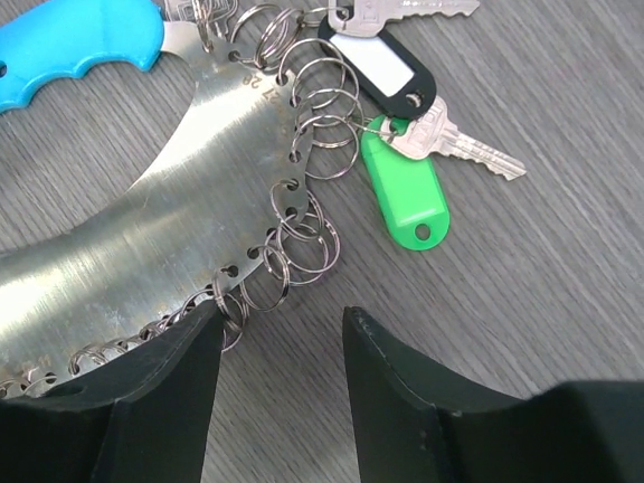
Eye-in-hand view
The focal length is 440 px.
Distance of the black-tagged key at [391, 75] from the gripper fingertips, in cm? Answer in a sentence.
It measures 9.1 cm.
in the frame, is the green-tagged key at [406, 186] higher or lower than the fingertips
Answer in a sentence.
The green-tagged key at [406, 186] is higher in the frame.
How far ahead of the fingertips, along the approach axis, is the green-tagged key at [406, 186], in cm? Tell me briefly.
3.5 cm from the fingertips.
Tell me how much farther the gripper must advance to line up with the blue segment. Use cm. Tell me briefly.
Looks like 7.5 cm.
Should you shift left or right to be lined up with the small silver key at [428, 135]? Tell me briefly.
The small silver key at [428, 135]? right.
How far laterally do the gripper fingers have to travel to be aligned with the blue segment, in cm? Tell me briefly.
Close to 7.3 cm to the left.
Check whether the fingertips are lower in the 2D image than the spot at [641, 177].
Yes.
